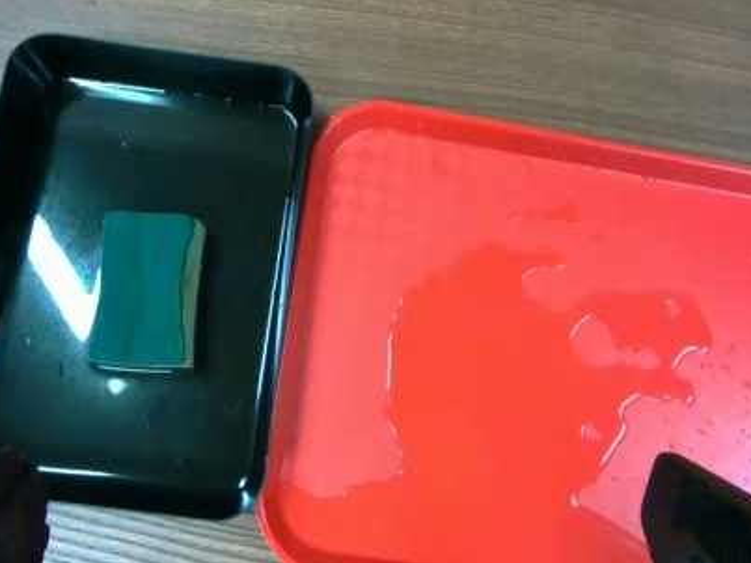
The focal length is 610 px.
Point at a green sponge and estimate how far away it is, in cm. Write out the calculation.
Location: (142, 330)
Edges: (139, 370), (153, 216)
Size in the image = √((153 − 139)² + (370 − 216)²) = 155 px
Physical size ≈ 9.0 cm
Distance from the camera = focal length × physical size / size in the image = 610 × 9.0 / 155 = 35.4 cm
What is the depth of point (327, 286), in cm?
39.1
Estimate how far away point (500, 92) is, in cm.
43.0
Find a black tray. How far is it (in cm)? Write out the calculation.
Location: (138, 129)
Edges: (83, 502), (147, 50)
Size in the image = √((147 − 83)² + (502 − 50)²) = 457 px
Physical size ≈ 27.7 cm
Distance from the camera = focal length × physical size / size in the image = 610 × 27.7 / 457 = 37.0 cm
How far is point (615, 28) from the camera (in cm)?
44.9
